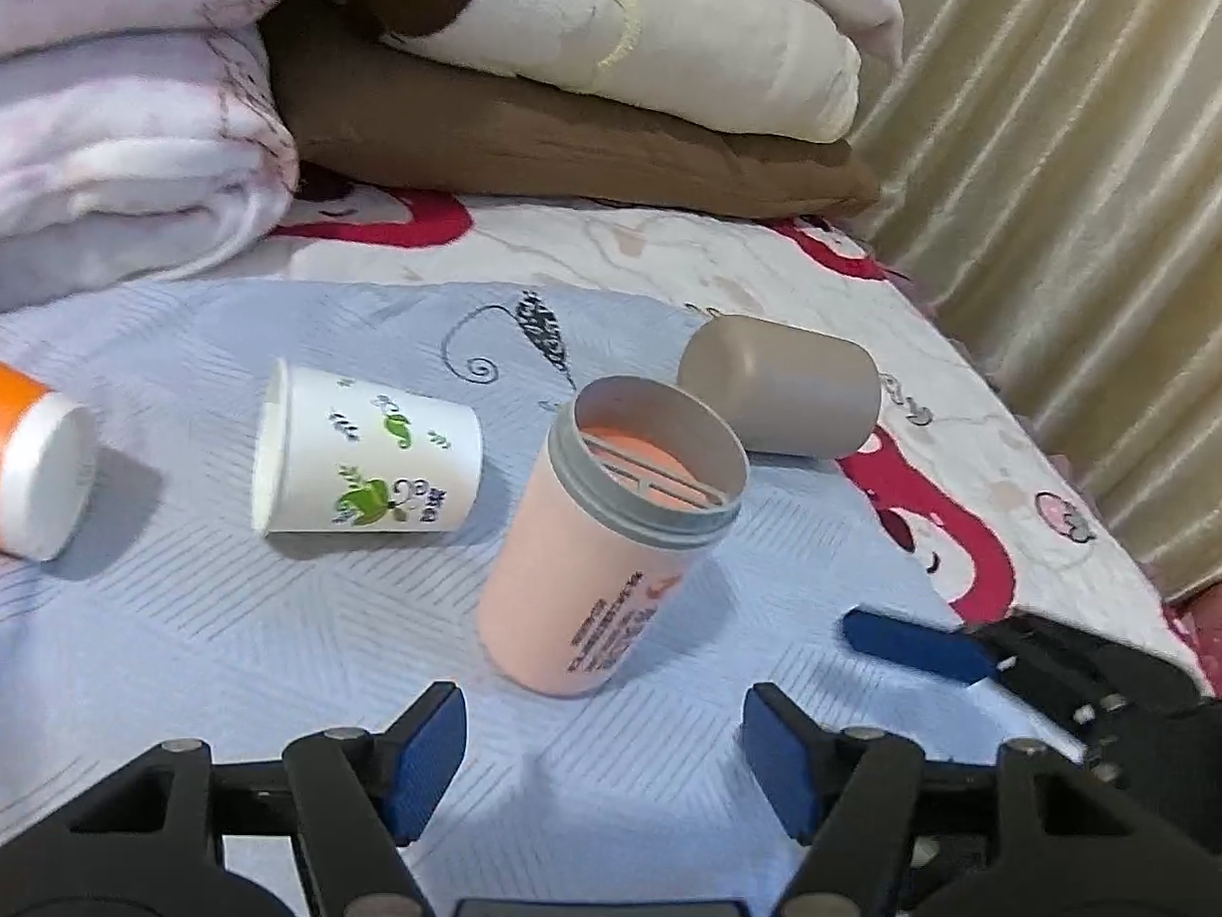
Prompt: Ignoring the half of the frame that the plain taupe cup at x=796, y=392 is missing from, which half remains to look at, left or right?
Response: Right

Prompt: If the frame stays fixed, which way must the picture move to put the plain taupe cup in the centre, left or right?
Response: Left

